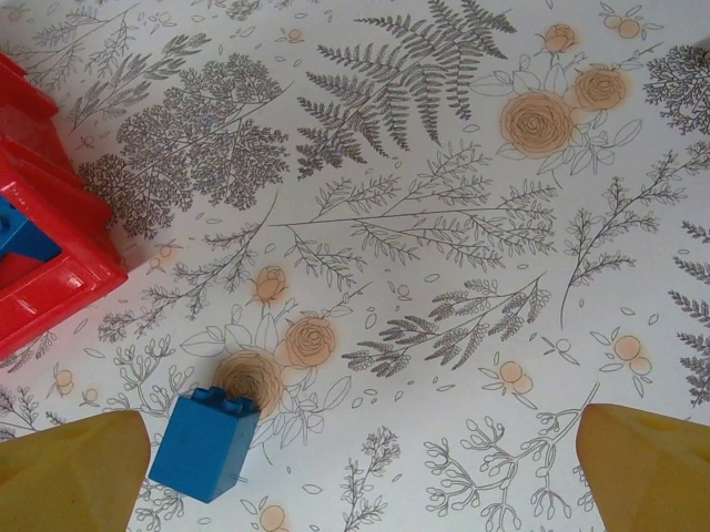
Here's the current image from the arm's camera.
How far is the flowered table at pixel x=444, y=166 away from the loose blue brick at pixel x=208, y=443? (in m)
0.186 meters
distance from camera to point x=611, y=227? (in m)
0.226 meters
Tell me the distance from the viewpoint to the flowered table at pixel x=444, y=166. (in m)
0.244 meters
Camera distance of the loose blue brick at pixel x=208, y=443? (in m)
0.195 meters
